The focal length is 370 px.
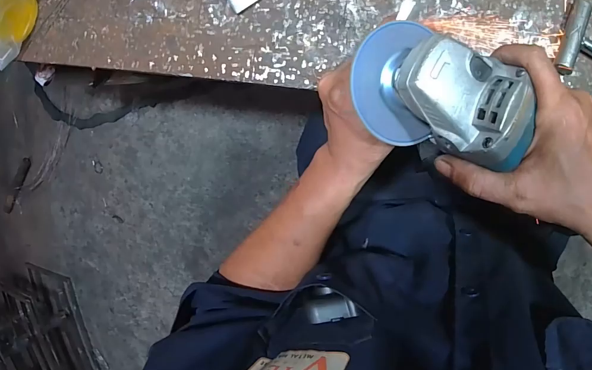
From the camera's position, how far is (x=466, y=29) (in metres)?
0.319

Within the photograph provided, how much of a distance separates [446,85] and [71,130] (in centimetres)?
149.0

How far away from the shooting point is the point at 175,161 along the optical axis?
114.7 centimetres

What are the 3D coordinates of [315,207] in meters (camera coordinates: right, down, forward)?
(0.018, 0.021, 0.349)

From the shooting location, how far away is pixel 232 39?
0.383m

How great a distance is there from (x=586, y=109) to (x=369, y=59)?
0.155m

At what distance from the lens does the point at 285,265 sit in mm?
369

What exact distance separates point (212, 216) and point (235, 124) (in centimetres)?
30.3

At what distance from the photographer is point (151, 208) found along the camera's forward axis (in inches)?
47.81

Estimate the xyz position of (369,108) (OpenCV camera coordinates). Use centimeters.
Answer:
(5.2, -5.4, 25.3)

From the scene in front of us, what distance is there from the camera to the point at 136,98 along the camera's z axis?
3.611 feet

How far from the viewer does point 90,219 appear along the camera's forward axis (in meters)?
1.298

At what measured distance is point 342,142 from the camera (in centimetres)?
32.1

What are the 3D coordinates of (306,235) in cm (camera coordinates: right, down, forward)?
(0.9, 5.0, 36.2)

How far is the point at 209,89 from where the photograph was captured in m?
1.067
